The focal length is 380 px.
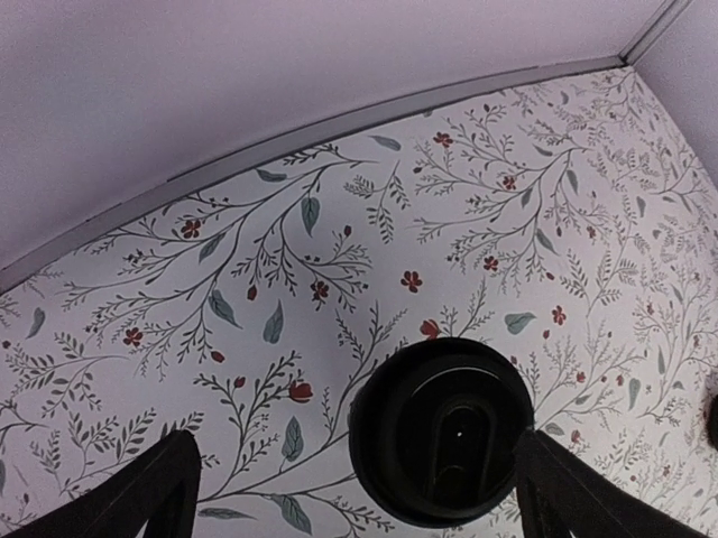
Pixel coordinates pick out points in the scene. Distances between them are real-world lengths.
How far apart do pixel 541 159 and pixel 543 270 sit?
12.6cm

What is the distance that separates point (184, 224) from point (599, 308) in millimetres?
376

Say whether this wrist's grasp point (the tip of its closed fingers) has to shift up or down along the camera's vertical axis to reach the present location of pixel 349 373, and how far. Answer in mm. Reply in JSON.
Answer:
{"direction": "down", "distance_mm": 25}

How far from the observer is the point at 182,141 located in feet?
0.881

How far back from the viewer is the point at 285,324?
0.868 ft

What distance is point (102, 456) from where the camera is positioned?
0.208m

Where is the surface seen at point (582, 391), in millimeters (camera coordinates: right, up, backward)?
(202, -114, -287)

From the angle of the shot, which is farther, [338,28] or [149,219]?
[149,219]

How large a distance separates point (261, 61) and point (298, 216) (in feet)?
0.398

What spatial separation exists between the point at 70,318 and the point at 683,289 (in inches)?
24.93

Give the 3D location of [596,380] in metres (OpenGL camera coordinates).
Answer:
(0.220, -0.107, -0.293)

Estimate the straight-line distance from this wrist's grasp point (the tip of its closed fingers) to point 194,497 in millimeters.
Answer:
48

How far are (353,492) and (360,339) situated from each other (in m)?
0.112

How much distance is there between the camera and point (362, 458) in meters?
0.141

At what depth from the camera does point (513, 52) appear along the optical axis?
0.377 meters

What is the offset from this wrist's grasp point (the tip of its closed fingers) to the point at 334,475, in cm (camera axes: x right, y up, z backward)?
(-1.5, -9.4, -14.2)

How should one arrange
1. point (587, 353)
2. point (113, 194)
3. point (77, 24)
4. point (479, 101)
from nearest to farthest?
1. point (77, 24)
2. point (113, 194)
3. point (587, 353)
4. point (479, 101)

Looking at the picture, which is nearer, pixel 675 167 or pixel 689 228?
pixel 689 228

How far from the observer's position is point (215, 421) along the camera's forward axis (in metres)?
0.234

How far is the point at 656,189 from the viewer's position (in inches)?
15.53

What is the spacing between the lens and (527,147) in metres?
0.362

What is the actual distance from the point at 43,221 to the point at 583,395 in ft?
1.591

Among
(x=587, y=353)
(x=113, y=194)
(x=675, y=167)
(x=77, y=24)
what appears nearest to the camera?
(x=77, y=24)

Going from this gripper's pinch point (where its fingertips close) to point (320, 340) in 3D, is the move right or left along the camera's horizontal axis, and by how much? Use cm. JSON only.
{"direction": "left", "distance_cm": 2.5}

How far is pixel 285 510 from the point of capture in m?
0.222

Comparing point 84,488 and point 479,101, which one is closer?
point 84,488

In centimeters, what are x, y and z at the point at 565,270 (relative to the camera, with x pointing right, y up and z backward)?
(19.7, -0.6, -32.2)
